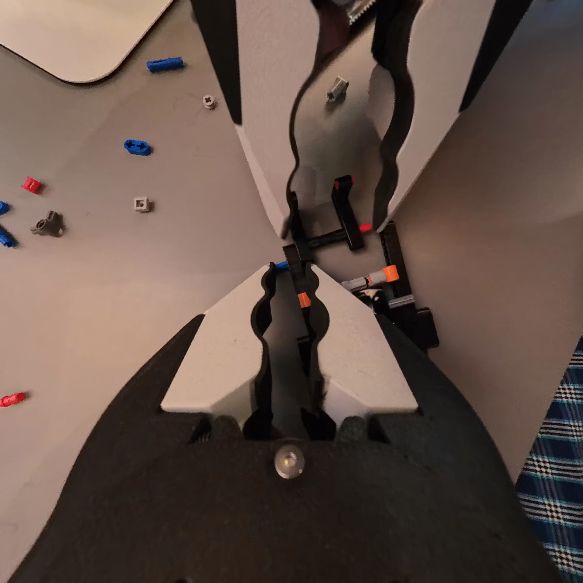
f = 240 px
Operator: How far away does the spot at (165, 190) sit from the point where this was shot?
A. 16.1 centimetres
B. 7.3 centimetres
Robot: A. 16.1 centimetres
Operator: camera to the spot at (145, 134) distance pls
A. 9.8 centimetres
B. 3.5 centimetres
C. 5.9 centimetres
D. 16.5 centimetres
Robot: D. 16.5 centimetres
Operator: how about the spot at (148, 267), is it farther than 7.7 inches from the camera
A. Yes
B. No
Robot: B. No
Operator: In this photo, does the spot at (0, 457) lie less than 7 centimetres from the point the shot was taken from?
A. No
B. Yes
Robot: A. No
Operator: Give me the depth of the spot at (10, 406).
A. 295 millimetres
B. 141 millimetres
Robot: B. 141 millimetres
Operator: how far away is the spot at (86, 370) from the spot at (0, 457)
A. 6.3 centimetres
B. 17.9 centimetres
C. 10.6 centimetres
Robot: A. 6.3 centimetres
